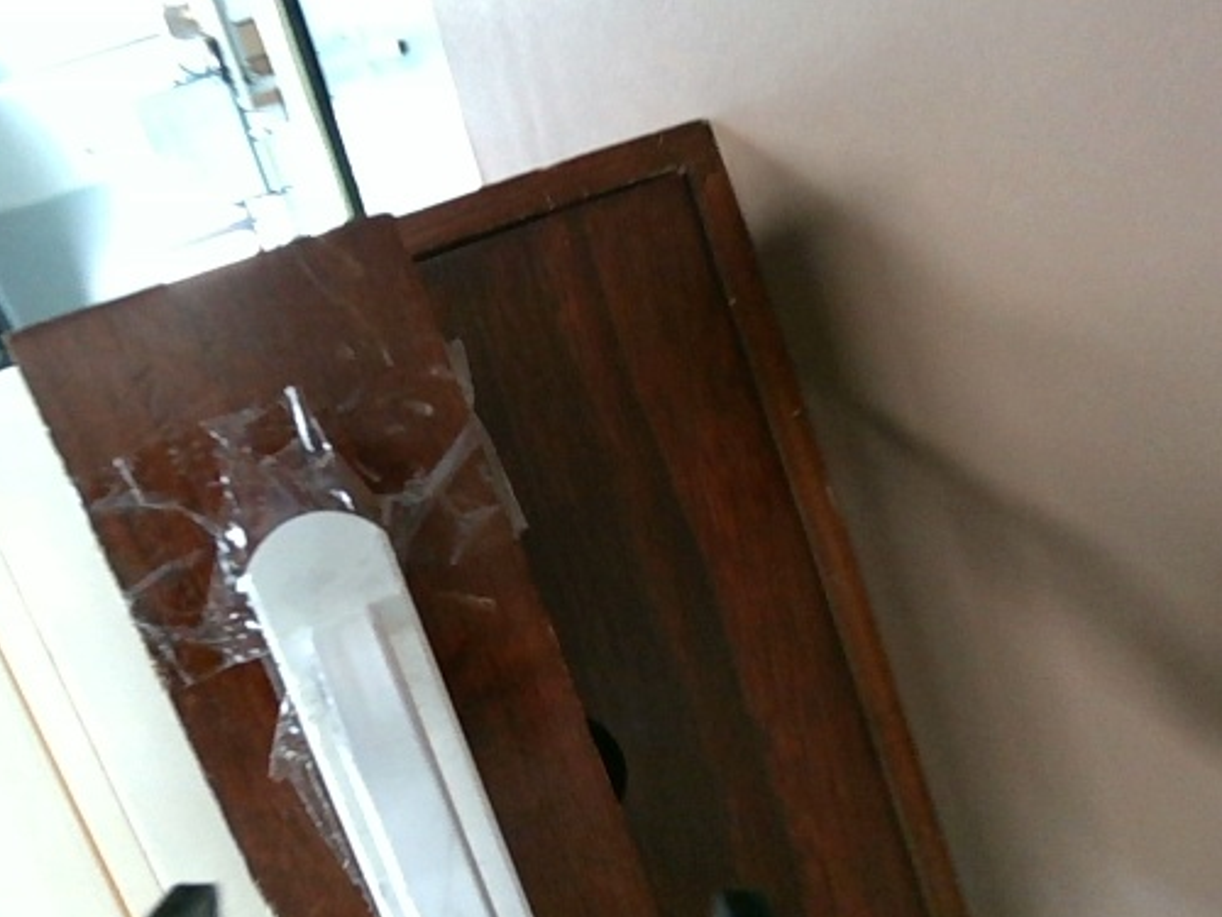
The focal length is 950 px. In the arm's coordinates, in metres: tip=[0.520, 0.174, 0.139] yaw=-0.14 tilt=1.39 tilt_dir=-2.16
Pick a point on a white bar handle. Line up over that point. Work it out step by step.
White bar handle: pixel (411, 793)
Going straight down, the gripper lands at: (1150, 546)
Error right in the image ≈ -0.015 m
Error up in the image ≈ -0.010 m
Image right, in the arm's axes = (cos(yaw), sin(yaw)) = (cos(-0.14), sin(-0.14)) = (0.990, -0.140)
Image up, in the arm's axes = (-sin(yaw), cos(yaw)) = (0.140, 0.990)
Move = error right · image right + error up · image up = -0.015 · (0.990, -0.140) + (-0.010) · (0.140, 0.990) = (-0.016, -0.008) m
Target = tip + move = (0.520, 0.174) + (-0.016, -0.008) = (0.504, 0.166) m
Length of the move = √((-0.016)² + (-0.008)²) = 0.018 m
Lined up already (within 0.02 m)? 0.018 < 0.02, so yes
